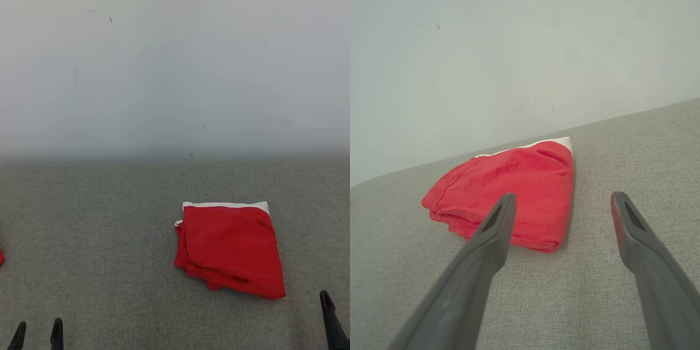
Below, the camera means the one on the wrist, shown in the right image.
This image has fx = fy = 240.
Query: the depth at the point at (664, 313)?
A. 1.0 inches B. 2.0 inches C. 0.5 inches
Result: B
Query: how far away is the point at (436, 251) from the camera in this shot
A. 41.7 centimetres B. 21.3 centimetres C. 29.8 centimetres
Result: C
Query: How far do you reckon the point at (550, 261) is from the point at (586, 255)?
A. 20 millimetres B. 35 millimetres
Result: B
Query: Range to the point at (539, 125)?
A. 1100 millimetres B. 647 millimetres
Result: B
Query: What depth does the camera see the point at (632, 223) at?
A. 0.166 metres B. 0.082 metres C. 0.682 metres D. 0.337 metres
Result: B
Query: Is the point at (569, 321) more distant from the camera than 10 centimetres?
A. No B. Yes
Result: B
